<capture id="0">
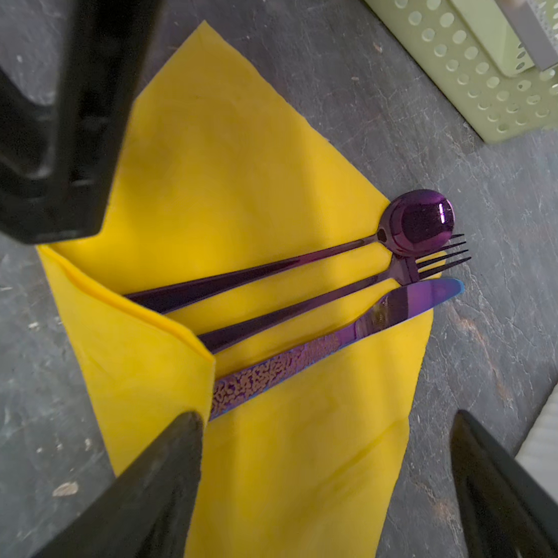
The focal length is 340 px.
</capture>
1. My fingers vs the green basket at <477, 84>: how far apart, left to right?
12.3 cm right.
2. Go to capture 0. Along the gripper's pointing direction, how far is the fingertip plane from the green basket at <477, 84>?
Roughly 22.3 cm.
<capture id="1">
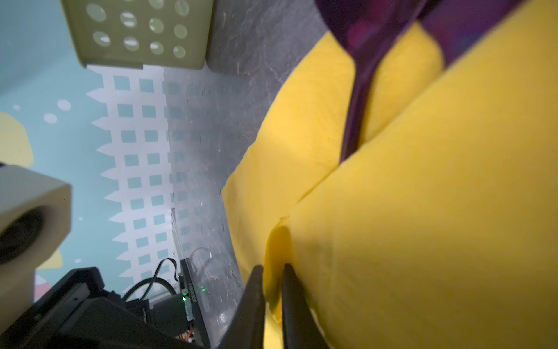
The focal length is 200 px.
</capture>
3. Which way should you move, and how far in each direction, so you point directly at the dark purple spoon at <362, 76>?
2.6 cm right, 8.4 cm up.
